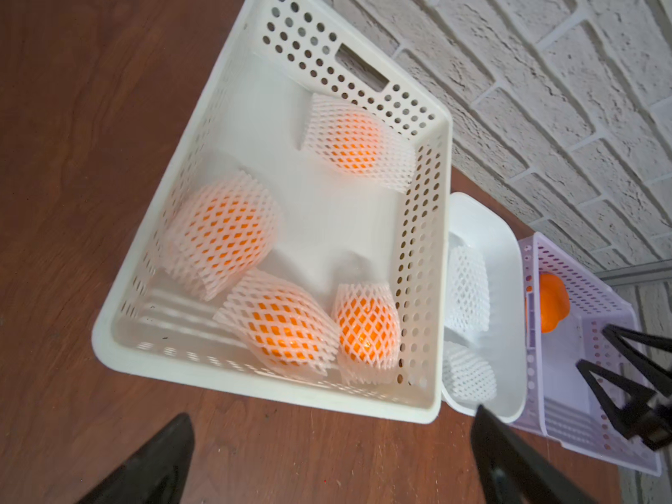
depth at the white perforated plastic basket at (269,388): 179 millimetres
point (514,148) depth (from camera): 469 millimetres
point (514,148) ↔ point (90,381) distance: 595 millimetres
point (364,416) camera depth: 293 millimetres
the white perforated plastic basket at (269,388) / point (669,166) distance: 636 millimetres
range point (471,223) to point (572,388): 365 millimetres
